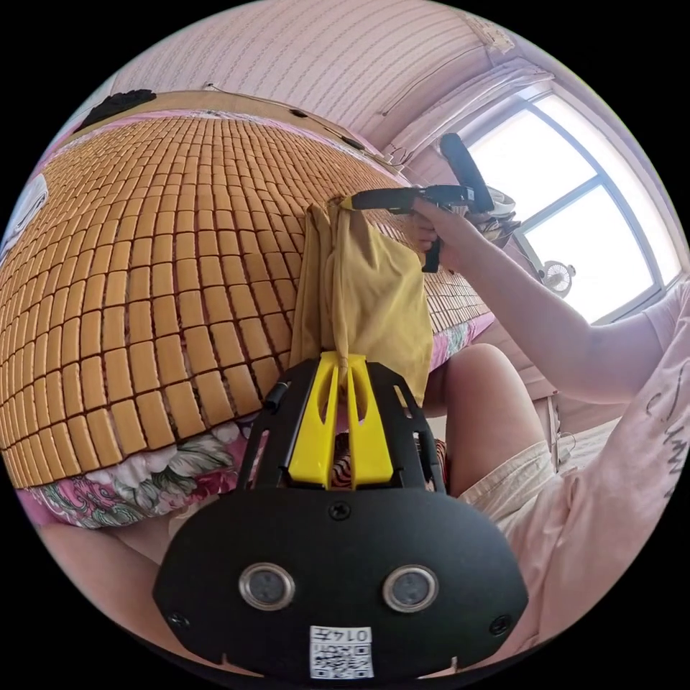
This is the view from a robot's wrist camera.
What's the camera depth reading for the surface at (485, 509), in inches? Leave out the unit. 7.5
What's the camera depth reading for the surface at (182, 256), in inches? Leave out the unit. 6.2
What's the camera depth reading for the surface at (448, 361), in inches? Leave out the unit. 19.2
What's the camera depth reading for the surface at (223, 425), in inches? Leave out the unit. 5.6
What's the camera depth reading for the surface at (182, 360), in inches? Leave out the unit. 5.4
